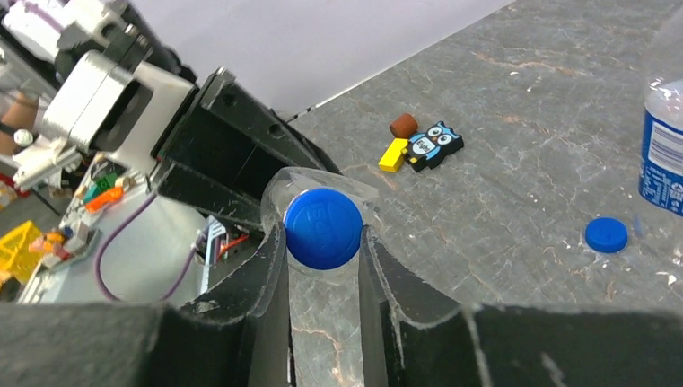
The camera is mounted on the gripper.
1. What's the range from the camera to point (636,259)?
32.3cm
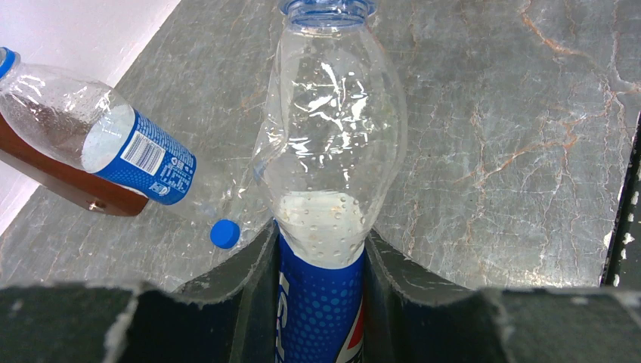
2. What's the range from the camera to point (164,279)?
35.8cm
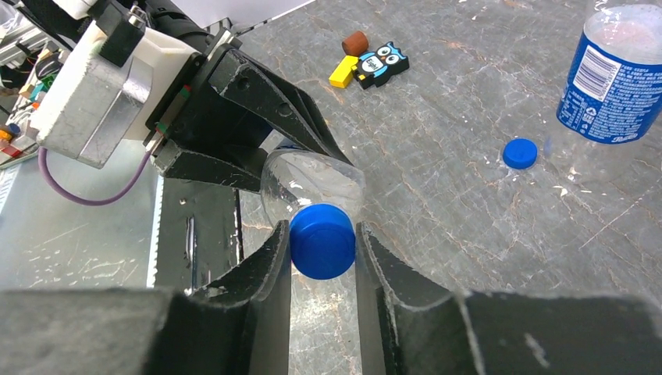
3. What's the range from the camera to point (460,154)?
36.4cm
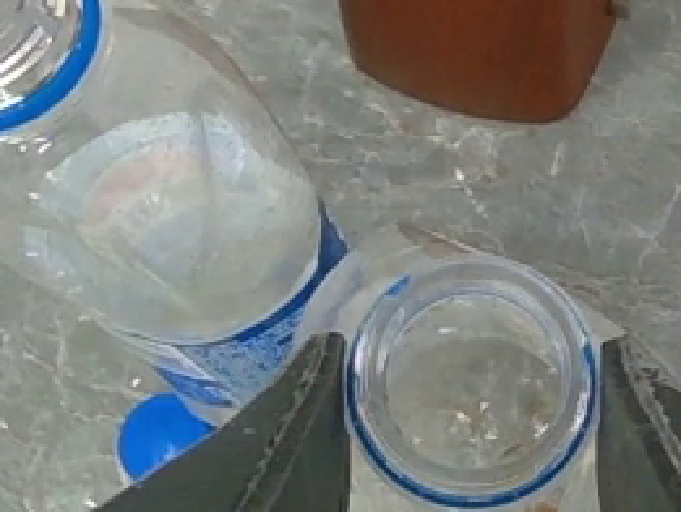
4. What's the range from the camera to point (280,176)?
20.9cm
